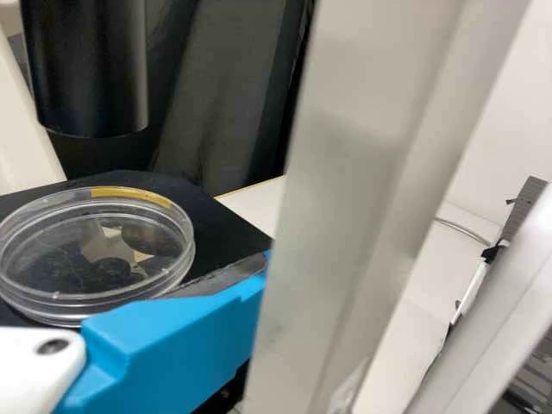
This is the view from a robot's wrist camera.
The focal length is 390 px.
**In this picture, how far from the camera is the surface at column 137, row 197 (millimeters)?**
Roughly 247 mm.

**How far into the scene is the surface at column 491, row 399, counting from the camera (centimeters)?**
Roughly 11.8 cm.

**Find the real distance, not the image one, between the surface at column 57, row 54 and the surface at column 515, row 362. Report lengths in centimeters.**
Roughly 18.0 cm.

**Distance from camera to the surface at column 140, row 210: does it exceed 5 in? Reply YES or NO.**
YES.

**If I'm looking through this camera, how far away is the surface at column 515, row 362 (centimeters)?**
Roughly 11.3 cm.

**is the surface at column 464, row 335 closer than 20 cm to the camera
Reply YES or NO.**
YES.

